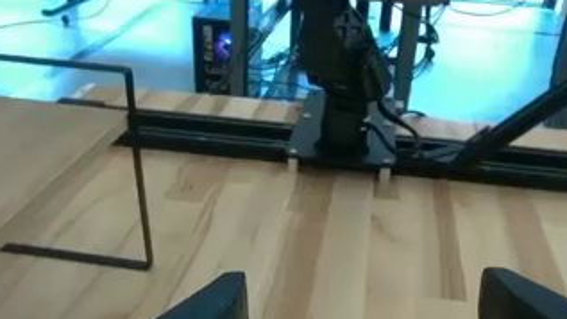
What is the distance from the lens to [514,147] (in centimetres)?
70.1

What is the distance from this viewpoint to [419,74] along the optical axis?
332.4 cm

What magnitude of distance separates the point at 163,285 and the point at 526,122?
0.424m

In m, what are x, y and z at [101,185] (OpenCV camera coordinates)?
(-0.198, 0.029, 0.638)

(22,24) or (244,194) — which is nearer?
(244,194)

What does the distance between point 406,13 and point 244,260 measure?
153.4 centimetres

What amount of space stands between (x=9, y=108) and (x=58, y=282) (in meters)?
0.151

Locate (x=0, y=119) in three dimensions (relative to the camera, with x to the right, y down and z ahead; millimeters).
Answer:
(-201, -28, 422)

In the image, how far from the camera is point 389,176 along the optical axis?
656mm

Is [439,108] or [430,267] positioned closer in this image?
[430,267]

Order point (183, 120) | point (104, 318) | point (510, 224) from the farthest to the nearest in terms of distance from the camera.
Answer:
point (183, 120) → point (510, 224) → point (104, 318)

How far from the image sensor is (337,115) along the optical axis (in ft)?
2.187

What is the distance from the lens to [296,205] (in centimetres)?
61.4

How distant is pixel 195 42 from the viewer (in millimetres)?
2697

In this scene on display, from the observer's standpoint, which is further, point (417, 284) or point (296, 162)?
point (296, 162)

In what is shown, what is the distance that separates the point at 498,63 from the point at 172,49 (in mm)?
1973

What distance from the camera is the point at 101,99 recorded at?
842mm

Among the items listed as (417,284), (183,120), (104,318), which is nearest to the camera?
(104,318)

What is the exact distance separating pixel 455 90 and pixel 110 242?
9.239 ft

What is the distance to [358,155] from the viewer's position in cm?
67.2

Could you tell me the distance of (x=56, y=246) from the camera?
0.538 meters

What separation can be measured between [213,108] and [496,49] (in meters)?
3.419

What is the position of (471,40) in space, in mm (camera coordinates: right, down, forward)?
(1292, -814, 3976)
